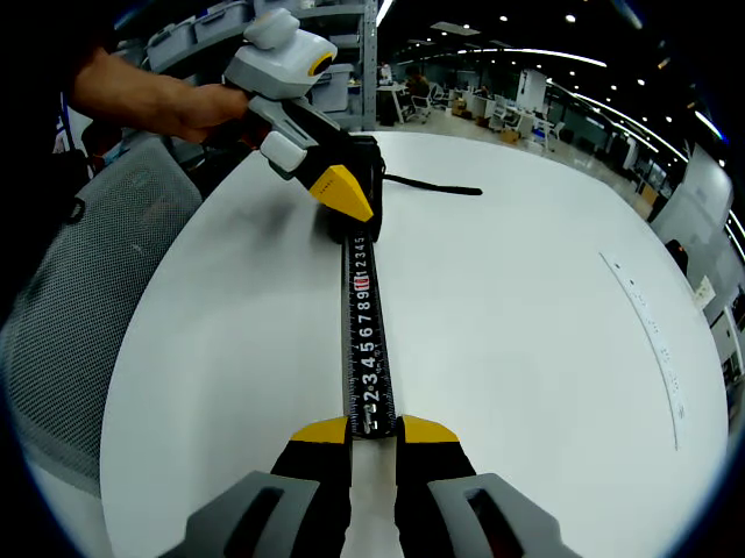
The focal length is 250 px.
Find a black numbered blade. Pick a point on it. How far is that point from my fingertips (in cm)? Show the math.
Where the fingertips would meet: pixel (383, 409), depth ≈ 12.5 cm
Black numbered blade: pixel (370, 409), depth ≈ 11.1 cm
Forward = object depth − fingertip depth = 11.1 − 12.5 = -1.4 cm
Right of the fingertips ≈ -0.7 cm
Down from the fingertips ≈ -0.7 cm
Distance = √(forward² + right² + down²) = √((-1.4)² + (-0.7)² + (-0.7)²) = 1.7 cm
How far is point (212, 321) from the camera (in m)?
0.167
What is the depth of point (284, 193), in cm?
29.3
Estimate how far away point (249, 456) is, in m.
0.110
